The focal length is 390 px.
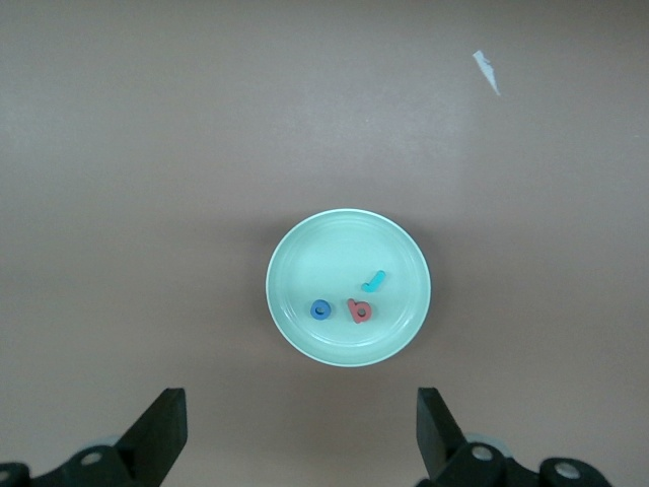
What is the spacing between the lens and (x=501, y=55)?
0.434 metres

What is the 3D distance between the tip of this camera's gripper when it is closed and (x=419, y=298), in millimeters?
335

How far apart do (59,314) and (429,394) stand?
569mm

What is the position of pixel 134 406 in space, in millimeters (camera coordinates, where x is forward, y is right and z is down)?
(555, -275, 226)

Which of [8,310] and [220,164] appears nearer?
[220,164]

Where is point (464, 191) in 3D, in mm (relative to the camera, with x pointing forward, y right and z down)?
(464, 163, -67)

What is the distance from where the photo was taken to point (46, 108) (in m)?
0.485

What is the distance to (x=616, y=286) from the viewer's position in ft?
1.543

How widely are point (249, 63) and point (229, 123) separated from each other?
72mm

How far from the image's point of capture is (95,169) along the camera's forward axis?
1.626ft

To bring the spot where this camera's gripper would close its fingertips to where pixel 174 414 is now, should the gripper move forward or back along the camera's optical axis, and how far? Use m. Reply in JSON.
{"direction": "back", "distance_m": 0.026}

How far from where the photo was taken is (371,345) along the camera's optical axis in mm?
498

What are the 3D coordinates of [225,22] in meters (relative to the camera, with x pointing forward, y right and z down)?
(0.451, -0.118, -0.260)

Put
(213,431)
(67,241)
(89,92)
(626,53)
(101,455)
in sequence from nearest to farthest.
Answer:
(101,455) < (626,53) < (89,92) < (67,241) < (213,431)

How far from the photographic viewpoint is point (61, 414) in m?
0.567

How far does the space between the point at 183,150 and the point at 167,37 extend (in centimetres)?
13.1

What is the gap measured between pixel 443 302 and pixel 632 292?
224 millimetres

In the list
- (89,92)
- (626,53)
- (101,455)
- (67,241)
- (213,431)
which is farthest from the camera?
(213,431)

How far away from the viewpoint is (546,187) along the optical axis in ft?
1.496

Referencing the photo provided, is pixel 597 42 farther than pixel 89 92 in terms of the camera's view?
No

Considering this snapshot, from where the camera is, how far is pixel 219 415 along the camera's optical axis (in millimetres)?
547

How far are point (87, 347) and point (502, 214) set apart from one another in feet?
1.892

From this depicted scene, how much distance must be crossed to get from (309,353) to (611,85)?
46.2 centimetres

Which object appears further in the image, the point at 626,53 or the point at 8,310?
the point at 8,310

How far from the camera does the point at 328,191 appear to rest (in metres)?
0.477

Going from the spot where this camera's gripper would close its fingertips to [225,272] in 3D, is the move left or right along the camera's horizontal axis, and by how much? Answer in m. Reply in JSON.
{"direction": "left", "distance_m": 0.121}

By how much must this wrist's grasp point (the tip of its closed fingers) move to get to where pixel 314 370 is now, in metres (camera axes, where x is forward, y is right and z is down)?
(0.359, -0.007, 0.101)
